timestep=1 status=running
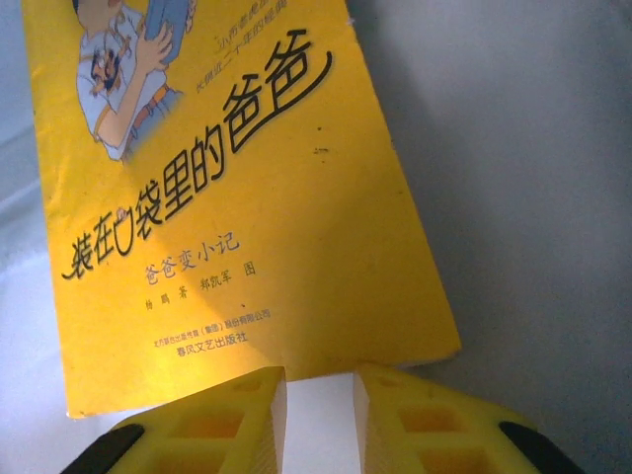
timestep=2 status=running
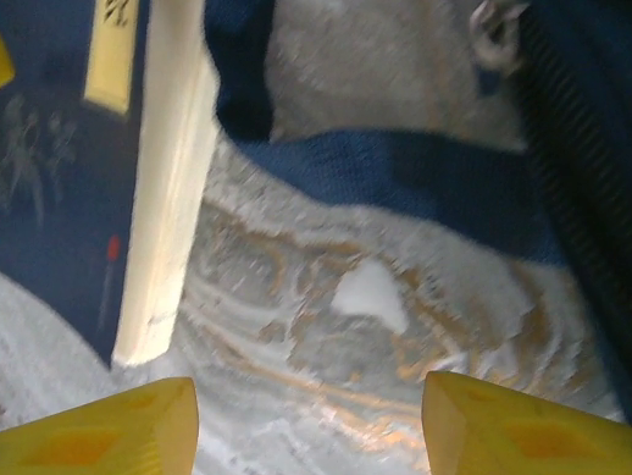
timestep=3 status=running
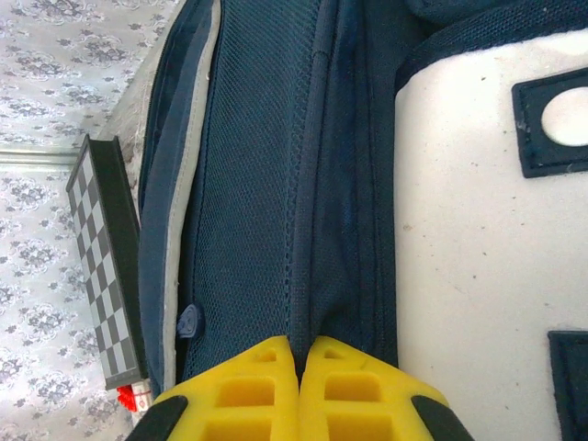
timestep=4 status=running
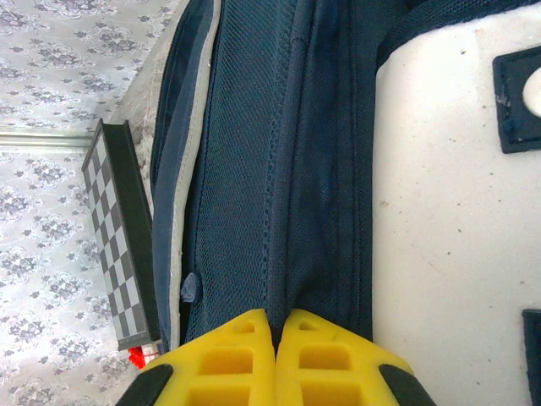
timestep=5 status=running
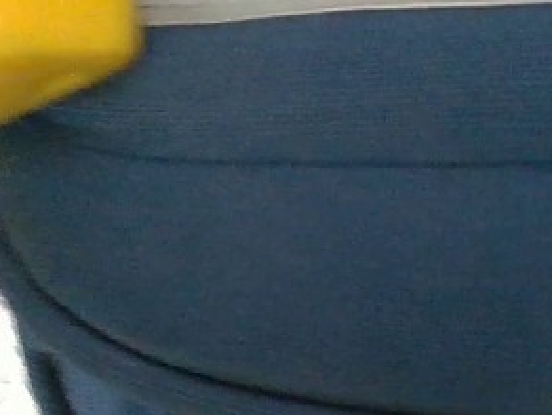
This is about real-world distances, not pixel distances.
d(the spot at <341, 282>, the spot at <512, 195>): 0.02m
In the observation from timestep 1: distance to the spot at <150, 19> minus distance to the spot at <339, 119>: 0.05m
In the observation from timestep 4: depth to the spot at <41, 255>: 0.61m
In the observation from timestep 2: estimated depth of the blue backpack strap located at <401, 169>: 0.12m
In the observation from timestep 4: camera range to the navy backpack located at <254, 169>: 0.10m
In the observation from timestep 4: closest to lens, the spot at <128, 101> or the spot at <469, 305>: The spot at <469, 305>
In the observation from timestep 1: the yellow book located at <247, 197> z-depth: 0.12m
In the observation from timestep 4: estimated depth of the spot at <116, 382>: 0.64m
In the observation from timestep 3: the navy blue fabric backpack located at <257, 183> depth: 0.11m
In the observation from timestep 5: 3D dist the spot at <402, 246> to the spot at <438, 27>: 0.02m
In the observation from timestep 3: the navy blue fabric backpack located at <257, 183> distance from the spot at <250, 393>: 0.06m
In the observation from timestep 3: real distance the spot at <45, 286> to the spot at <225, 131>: 0.67m
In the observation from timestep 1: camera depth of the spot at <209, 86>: 0.13m
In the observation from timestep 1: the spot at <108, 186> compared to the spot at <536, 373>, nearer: The spot at <536, 373>
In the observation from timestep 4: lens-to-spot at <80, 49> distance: 0.46m
